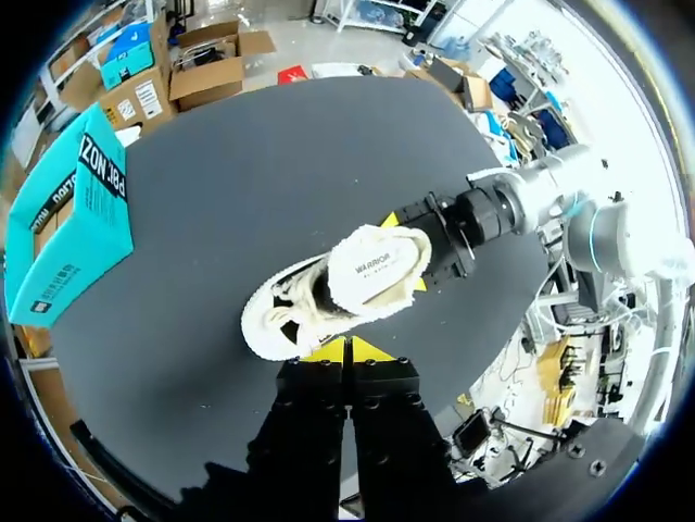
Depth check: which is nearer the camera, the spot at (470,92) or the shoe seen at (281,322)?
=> the shoe seen at (281,322)
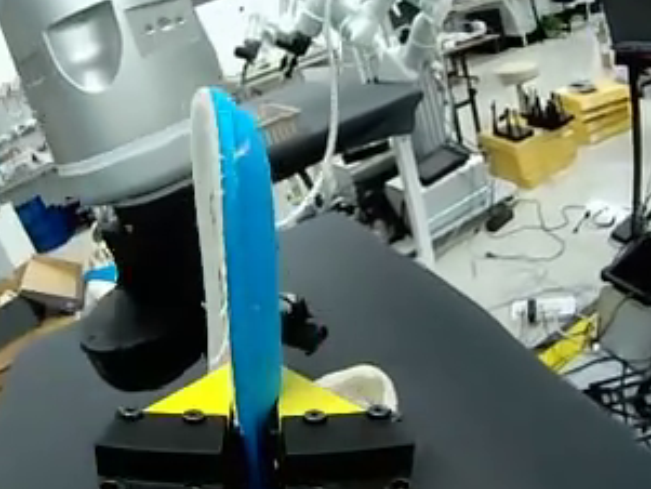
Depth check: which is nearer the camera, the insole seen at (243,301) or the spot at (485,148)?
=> the insole seen at (243,301)
